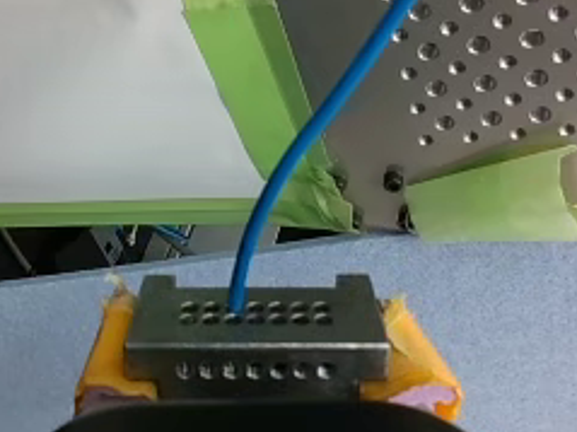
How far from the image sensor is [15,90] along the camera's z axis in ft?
1.324

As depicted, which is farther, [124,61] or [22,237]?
[22,237]

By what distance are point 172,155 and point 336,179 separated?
0.309 ft

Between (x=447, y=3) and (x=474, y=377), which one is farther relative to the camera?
(x=474, y=377)

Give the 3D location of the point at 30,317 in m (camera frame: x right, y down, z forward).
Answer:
(-0.175, 0.069, 0.482)

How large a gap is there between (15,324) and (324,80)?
290 millimetres

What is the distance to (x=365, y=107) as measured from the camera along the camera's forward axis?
1.118ft

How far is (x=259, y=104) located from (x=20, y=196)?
216 mm

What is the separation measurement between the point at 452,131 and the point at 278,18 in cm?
9.5

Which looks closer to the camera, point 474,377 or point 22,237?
point 474,377

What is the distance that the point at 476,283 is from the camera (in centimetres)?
42.1

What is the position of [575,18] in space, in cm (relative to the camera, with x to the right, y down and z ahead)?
(10.7, -7.4, 28.2)

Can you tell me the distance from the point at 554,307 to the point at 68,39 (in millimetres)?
303

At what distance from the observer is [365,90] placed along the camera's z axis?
0.333m

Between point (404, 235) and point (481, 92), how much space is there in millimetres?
107

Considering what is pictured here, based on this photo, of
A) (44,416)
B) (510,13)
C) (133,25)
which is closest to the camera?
(510,13)

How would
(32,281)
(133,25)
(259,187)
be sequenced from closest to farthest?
1. (133,25)
2. (259,187)
3. (32,281)

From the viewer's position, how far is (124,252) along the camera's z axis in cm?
100.0

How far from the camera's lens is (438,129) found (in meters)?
0.341

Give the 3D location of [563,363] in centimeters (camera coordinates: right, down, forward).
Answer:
(16.6, 8.9, 45.4)

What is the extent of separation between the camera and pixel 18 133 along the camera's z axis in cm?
43.3

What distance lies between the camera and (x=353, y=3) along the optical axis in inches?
11.80

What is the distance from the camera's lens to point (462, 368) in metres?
0.469
